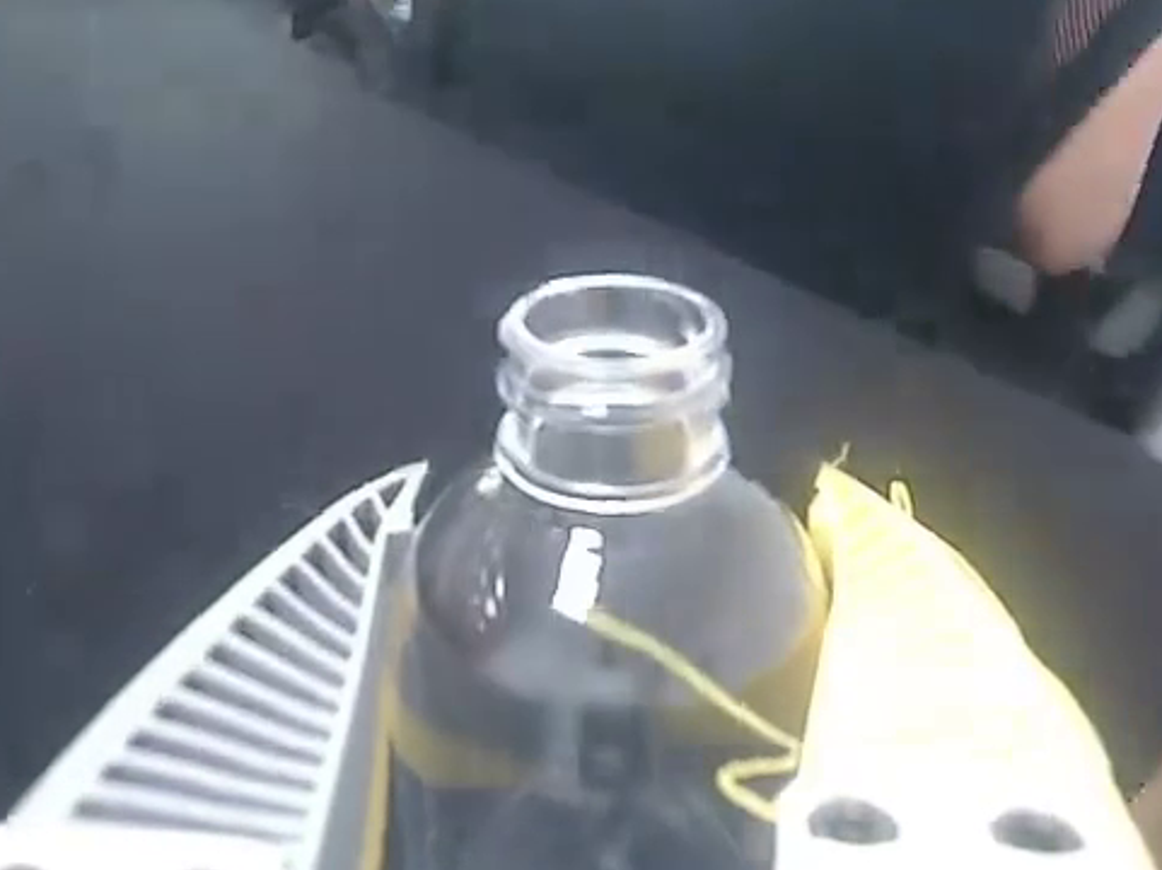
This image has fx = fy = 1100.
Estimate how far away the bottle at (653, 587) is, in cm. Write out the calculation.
Physical size ≈ 4.2 cm
Edge pixels: (402, 587), (822, 587)
Apparent size = 822 - 402 = 420 px
Distance = focal length × physical size / apparent size = 1100 × 4.2 / 420 = 11.0 cm
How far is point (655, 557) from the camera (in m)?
0.101
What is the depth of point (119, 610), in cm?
23.8
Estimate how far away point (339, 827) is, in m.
0.082
